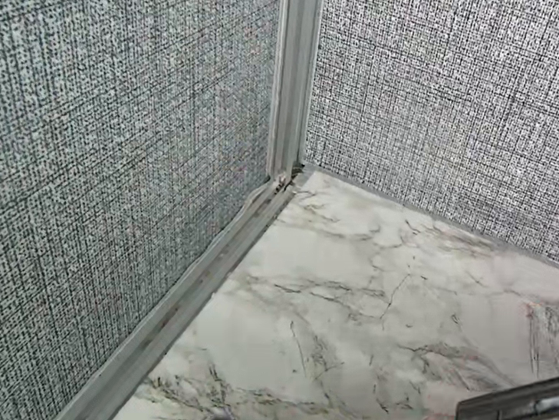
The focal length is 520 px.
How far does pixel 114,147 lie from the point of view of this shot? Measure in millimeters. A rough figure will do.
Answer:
476 millimeters.
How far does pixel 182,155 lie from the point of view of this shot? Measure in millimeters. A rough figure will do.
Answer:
572 millimeters.
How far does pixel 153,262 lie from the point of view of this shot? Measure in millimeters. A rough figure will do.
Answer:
603 millimeters.
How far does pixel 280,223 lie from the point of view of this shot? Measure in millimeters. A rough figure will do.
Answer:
669 millimeters.
